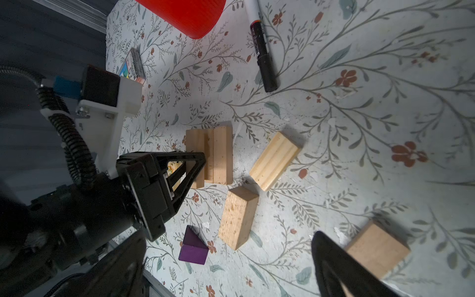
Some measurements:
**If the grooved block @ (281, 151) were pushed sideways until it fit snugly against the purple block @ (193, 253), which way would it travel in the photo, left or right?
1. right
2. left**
2. left

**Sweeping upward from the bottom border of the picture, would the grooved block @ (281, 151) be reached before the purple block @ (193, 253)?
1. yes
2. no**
2. no

